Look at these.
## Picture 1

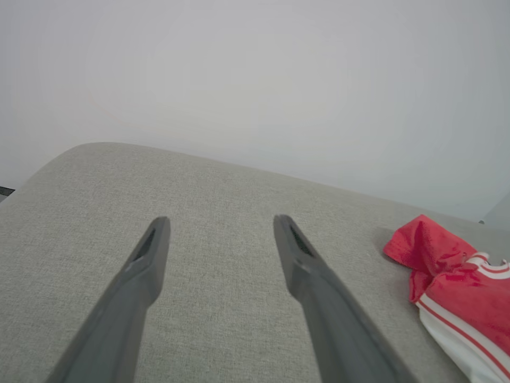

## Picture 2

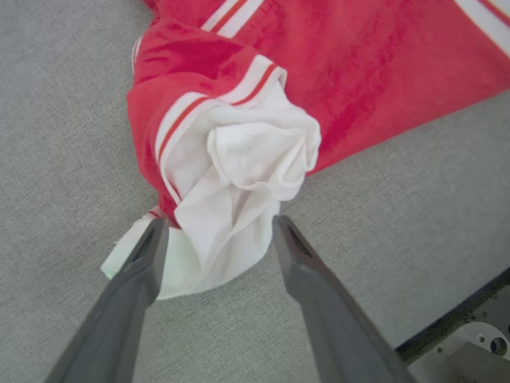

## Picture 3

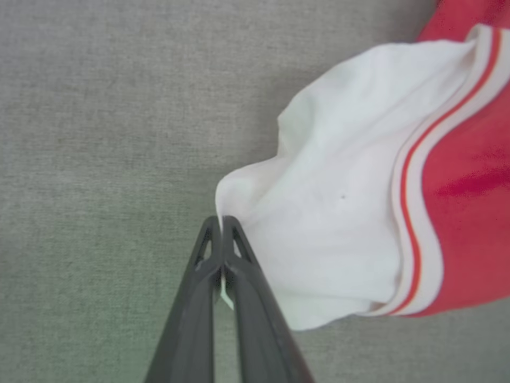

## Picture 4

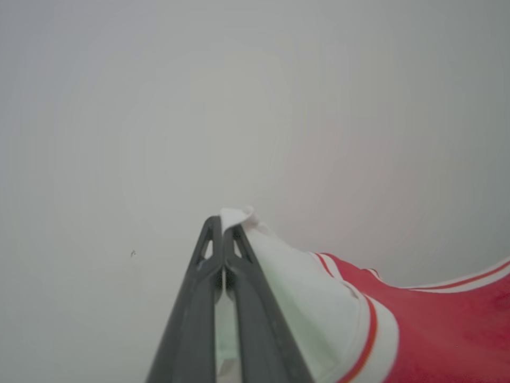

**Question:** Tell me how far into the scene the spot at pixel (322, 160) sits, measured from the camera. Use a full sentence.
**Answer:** The spot at pixel (322, 160) lies at roughly 41.6 centimeters from the camera.

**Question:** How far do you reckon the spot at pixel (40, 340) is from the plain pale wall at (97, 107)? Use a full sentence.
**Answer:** The spot at pixel (40, 340) and the plain pale wall at (97, 107) are 32.7 centimeters apart.

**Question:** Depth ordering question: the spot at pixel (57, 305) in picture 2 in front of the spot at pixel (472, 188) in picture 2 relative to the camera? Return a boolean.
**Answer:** True

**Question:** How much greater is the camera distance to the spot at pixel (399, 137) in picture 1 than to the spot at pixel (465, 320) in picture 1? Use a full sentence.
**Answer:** The depth gap between the spot at pixel (465, 320) in picture 1 and the farther spot at pixel (399, 137) in picture 1 is 36.8 centimeters.

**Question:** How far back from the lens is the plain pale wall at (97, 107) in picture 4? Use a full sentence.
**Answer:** The camera sees the plain pale wall at (97, 107) in picture 4 at a depth of 31.9 centimeters.

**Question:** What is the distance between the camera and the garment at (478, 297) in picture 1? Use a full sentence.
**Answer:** In camera coordinates, the garment at (478, 297) in picture 1 has a depth of 25.5 centimeters.

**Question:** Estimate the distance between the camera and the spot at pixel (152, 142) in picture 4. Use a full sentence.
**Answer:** The distance between the lens and the spot at pixel (152, 142) in picture 4 is 33.2 centimeters.

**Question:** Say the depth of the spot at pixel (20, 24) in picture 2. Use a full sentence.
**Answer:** The camera is separated from the spot at pixel (20, 24) in picture 2 by 17.8 centimeters.

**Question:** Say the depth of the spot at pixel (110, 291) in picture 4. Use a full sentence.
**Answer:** The distance between the lens and the spot at pixel (110, 291) in picture 4 is 33.6 centimeters.

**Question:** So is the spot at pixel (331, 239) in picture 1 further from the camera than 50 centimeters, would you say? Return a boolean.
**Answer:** False

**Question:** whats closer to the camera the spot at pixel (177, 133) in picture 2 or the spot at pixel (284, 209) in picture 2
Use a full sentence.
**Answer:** Of the spot at pixel (177, 133) in picture 2 and the spot at pixel (284, 209) in picture 2, the shallower in depth is the spot at pixel (177, 133) in picture 2.

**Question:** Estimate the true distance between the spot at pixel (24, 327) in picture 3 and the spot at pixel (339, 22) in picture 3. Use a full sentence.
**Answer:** A straight line from the spot at pixel (24, 327) in picture 3 to the spot at pixel (339, 22) in picture 3 would be 22.7 centimeters long.

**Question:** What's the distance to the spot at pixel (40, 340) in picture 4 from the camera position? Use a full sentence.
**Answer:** Relative to the camera, the spot at pixel (40, 340) in picture 4 sits at a depth of 31.9 centimeters.

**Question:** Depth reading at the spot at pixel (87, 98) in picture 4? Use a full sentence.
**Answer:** The camera sees the spot at pixel (87, 98) in picture 4 at a depth of 31.5 centimeters.

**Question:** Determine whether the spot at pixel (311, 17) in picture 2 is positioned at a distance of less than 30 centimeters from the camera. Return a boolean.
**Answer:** True

